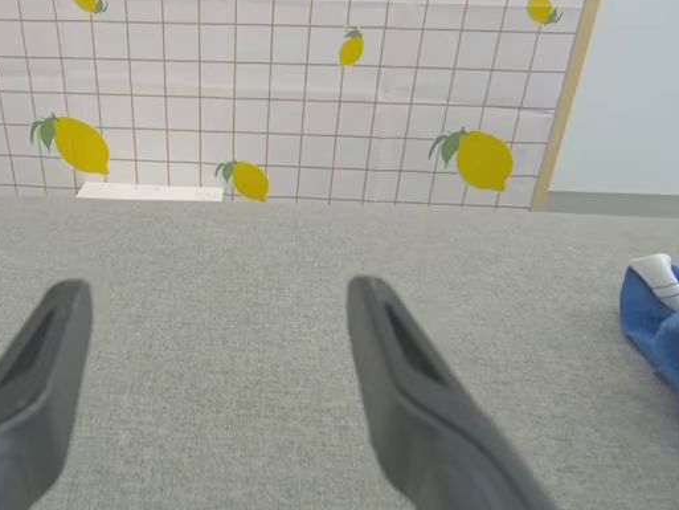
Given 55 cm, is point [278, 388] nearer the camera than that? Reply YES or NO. YES
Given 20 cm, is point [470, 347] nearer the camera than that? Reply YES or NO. NO
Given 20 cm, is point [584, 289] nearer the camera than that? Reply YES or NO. NO
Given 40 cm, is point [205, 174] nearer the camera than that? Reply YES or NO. NO
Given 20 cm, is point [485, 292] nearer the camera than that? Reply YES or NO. NO
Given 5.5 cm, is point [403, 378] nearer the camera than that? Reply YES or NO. NO
